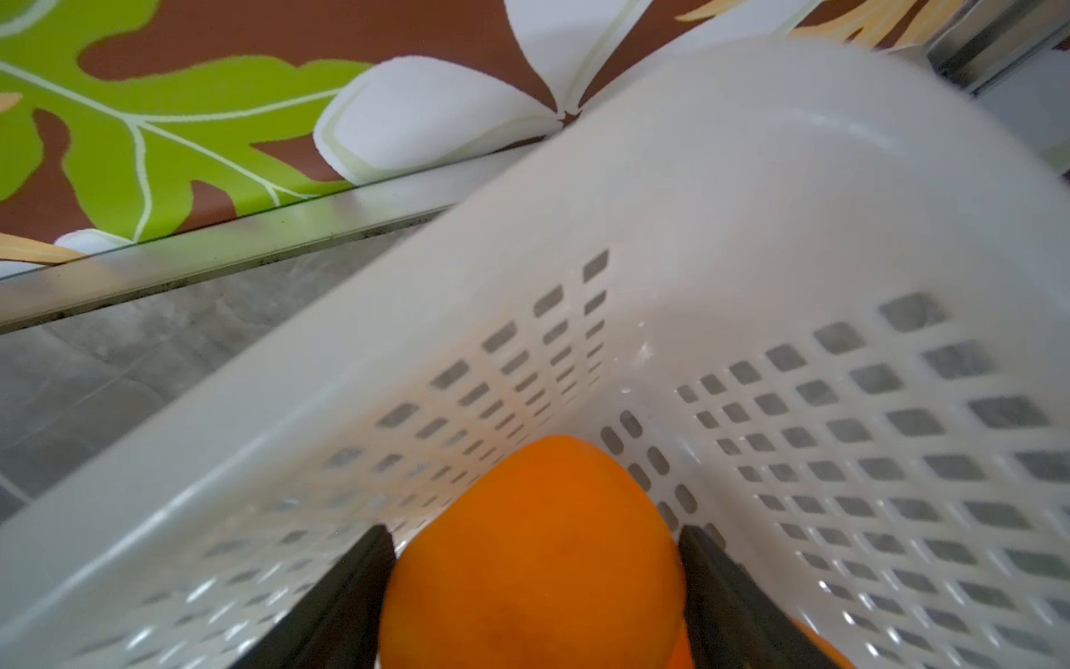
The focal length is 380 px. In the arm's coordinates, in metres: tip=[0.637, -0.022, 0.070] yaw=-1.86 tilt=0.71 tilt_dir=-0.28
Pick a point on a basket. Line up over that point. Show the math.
Basket: pixel (755, 286)
Where the gripper would land: (535, 548)
Gap right in the picture ≈ 0.049 m
Gap up in the picture ≈ 0.056 m
Picture right, in the arm's axes = (cos(yaw), sin(yaw)) = (cos(-1.86), sin(-1.86)) = (-0.285, -0.958)
Picture up, in the arm's axes = (-sin(yaw), cos(yaw)) = (0.958, -0.285)
Move = gap right · picture right + gap up · picture up = 0.049 · (-0.285, -0.958) + 0.056 · (0.958, -0.285) = (0.040, -0.063) m
Target = tip + move = (0.637, -0.022) + (0.040, -0.063) = (0.677, -0.085) m
Length of the move = √(0.040² + (-0.063)²) = 0.075 m
Lined up before the move (within 0.02 m)? 0.075 ≥ 0.02, so no
